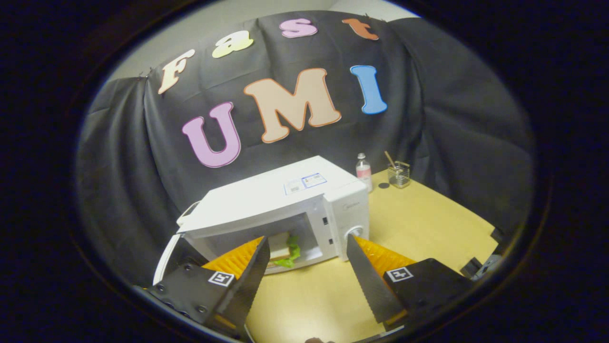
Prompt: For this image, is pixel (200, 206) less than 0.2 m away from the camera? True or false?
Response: false

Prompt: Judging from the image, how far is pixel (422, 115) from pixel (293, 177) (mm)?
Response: 915

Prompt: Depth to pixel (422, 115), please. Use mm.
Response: 660

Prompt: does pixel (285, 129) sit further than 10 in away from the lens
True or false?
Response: true

